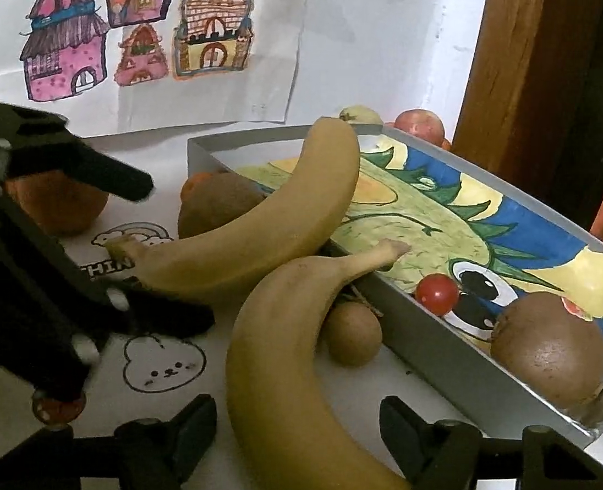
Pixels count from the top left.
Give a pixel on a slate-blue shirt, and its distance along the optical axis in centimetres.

The camera can't see the slate-blue shirt from here.

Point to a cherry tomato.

(437, 296)

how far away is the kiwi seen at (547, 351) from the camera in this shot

Maybe 15.0cm.

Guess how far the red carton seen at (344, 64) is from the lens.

I don't see a red carton.

